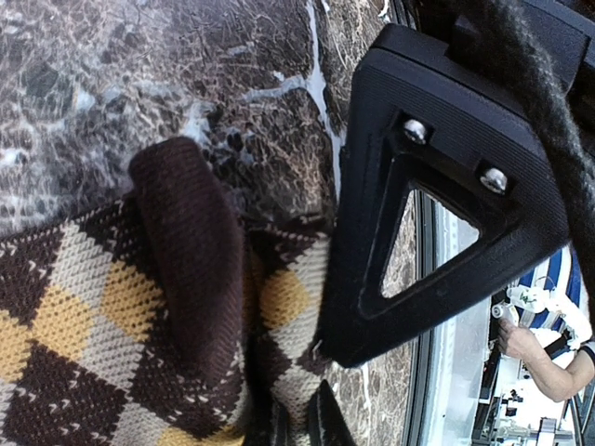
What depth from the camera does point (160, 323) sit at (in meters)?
0.061

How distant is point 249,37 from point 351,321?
0.097m

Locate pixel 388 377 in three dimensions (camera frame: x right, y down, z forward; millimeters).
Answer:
(58, 90, 168)

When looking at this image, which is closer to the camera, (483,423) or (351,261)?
(351,261)

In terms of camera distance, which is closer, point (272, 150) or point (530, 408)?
point (272, 150)

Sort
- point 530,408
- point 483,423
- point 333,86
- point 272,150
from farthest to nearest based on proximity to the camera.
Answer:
point 530,408 → point 483,423 → point 333,86 → point 272,150

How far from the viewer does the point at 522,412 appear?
210.4 centimetres

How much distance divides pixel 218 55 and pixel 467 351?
1.433 feet

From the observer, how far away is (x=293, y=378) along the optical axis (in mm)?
77

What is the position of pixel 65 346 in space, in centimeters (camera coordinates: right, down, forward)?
(-4.4, 2.4, 4.9)

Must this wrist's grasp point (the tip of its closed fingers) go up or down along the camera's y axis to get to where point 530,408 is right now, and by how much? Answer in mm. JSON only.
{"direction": "down", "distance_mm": 1701}

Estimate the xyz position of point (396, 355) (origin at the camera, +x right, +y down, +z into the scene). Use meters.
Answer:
(0.065, 0.080, 0.177)

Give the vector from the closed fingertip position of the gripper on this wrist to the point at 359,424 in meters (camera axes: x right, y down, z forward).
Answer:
(0.034, 0.050, 0.050)

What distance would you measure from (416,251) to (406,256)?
0.062 feet

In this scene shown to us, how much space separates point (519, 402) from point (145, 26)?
3.544 meters

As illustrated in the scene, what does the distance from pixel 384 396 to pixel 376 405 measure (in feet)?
0.034

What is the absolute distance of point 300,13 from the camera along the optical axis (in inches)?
4.78

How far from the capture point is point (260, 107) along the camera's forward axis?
0.100 m

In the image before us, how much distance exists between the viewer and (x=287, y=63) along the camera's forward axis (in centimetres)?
11.2

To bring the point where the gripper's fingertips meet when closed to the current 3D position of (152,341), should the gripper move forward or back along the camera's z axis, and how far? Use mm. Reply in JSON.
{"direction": "back", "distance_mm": 32}

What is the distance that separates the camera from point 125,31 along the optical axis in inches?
2.52

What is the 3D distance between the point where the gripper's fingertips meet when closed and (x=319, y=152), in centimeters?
8.9

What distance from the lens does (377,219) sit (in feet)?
0.260

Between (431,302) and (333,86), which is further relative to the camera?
(333,86)

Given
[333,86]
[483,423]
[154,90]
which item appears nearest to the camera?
[154,90]

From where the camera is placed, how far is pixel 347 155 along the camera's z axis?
0.074m
